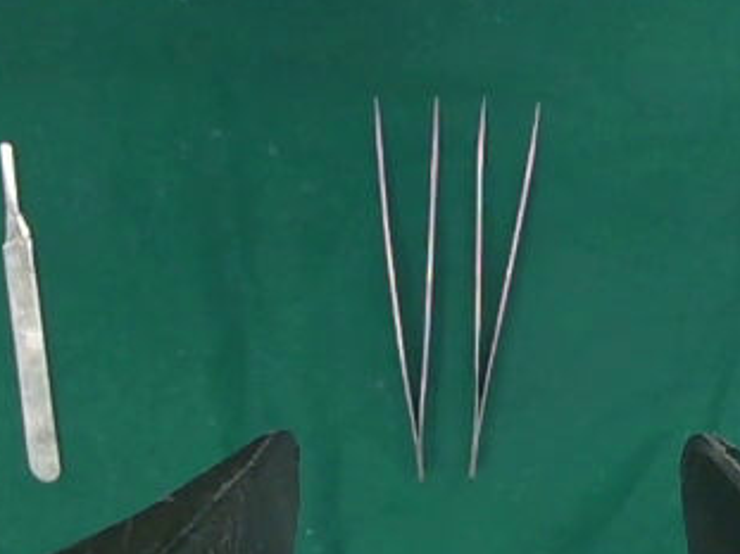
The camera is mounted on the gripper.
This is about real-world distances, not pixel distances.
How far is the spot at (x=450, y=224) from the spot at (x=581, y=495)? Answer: Roughly 11.3 cm.
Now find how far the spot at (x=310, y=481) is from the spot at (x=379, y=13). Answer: That's roughly 16.4 cm.
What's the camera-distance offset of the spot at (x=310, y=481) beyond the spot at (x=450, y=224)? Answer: My estimate is 4.6 cm.
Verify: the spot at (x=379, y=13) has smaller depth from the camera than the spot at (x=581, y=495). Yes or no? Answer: Yes
